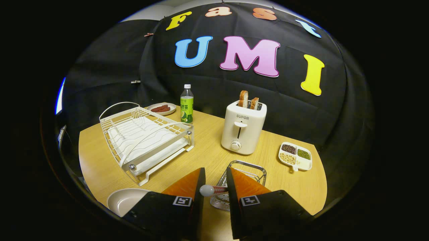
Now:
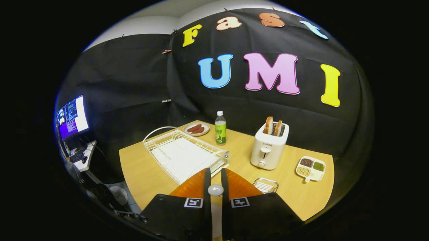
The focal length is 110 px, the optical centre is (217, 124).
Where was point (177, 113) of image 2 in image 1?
[145, 95]
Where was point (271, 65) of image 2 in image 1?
[251, 48]
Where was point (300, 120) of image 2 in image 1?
[278, 104]
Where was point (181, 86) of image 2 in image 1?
[153, 67]
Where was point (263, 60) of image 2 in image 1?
[244, 42]
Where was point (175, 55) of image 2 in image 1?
[156, 38]
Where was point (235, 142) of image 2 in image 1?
[203, 123]
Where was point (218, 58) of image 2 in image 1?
[197, 39]
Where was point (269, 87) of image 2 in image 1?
[246, 68]
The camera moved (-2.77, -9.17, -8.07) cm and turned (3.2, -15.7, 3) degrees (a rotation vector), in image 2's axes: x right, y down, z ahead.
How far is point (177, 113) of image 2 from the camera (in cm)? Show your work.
Same point in image 1: (145, 95)
Lens distortion: too large to triangulate
Estimated depth ≈ 108.2 cm
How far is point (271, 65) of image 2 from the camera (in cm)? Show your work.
Same point in image 1: (251, 48)
Lens distortion: too large to triangulate
Estimated depth ≈ 49.1 cm
